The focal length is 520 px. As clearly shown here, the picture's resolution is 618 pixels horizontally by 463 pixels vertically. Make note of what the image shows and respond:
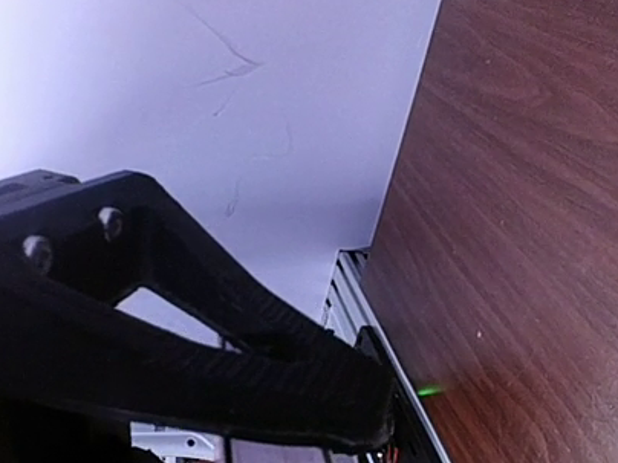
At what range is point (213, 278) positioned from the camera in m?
0.10

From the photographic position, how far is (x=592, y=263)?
0.835ft

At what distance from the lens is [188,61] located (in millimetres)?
466

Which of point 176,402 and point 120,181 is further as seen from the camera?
point 120,181

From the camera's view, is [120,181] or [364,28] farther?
[364,28]

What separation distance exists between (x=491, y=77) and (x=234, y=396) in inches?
13.63

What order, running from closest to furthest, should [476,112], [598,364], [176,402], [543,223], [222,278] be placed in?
[176,402]
[222,278]
[598,364]
[543,223]
[476,112]

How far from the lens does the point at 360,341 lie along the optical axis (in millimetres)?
540

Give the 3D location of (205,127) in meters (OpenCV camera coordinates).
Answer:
(-0.103, -0.104, 0.505)

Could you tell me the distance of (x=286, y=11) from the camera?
1.484 ft

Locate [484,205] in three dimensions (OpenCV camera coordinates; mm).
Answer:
(125, -20, 359)

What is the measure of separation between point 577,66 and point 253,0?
294 millimetres

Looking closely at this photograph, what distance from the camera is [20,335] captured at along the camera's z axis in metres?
0.07

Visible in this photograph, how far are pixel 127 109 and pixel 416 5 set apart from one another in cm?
29.5

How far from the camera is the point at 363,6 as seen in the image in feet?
1.50

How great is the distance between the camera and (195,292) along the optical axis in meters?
0.11

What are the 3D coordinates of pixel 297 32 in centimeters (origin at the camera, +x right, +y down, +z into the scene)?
(-1.2, -18.6, 46.3)

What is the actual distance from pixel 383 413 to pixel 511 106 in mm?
304

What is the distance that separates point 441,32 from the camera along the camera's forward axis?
0.43m

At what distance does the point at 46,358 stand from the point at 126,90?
0.45 metres

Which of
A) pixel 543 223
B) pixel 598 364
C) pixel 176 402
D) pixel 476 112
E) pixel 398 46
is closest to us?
pixel 176 402

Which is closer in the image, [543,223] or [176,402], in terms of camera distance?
[176,402]

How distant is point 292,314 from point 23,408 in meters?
0.06
